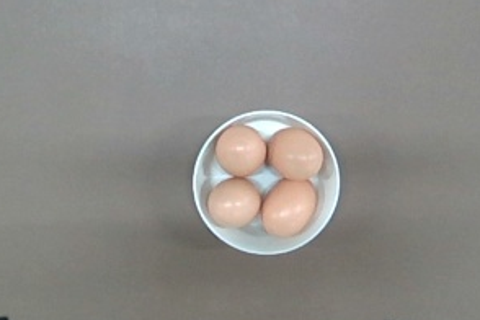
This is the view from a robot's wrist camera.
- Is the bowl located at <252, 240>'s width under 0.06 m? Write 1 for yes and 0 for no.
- 0
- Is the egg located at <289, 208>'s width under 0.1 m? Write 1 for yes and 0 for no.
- 1
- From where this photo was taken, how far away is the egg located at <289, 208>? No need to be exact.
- around 52 cm
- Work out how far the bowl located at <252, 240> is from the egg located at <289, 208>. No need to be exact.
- around 4 cm
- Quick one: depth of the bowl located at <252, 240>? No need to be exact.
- around 53 cm
